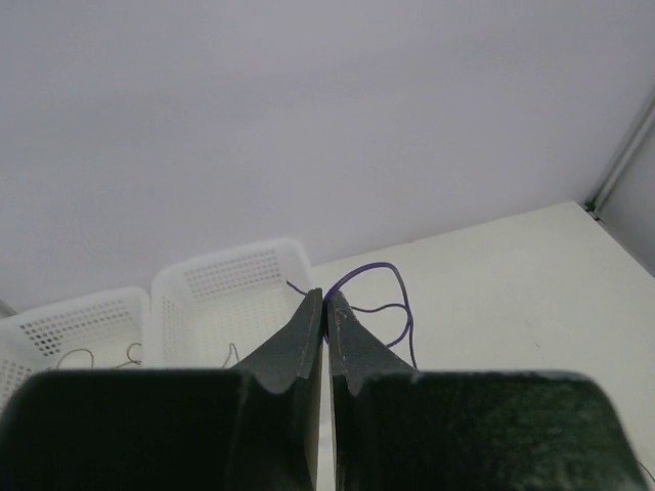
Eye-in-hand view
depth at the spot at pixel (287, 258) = 0.740 metres
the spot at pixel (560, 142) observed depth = 0.749 metres
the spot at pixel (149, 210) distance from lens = 0.611 metres
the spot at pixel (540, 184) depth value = 0.827 metres
